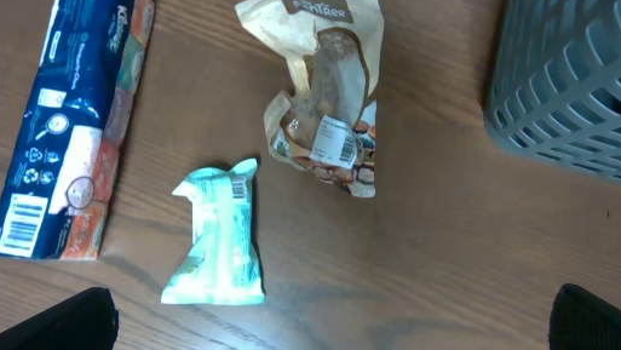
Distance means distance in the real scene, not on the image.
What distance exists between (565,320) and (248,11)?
370mm

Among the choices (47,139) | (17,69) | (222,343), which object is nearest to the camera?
(47,139)

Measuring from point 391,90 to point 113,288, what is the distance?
33.0cm

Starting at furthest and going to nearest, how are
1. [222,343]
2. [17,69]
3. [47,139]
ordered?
[17,69] > [222,343] > [47,139]

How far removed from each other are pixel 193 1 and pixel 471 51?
0.982 ft

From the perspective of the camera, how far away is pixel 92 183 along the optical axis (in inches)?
12.84

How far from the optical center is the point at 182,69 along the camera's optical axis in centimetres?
39.8

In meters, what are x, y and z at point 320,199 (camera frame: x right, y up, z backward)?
(0.009, -0.023, -0.380)

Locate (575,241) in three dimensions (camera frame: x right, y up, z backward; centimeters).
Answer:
(25.5, -6.4, -38.2)

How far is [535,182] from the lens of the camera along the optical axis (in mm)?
391

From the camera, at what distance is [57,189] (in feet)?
0.985

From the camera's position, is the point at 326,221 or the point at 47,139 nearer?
the point at 47,139

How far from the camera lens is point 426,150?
15.46 inches

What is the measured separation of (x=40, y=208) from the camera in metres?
0.296

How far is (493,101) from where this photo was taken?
0.359m

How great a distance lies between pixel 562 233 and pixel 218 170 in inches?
13.14

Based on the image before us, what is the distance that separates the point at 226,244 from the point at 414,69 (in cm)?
25.6

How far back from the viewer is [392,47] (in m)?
0.412

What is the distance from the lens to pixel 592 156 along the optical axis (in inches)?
12.45

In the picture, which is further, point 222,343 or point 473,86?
point 473,86

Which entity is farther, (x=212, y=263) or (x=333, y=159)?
(x=333, y=159)

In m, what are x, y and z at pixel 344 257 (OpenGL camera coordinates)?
(0.031, -0.077, -0.370)

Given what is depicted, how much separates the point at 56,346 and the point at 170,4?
413 millimetres
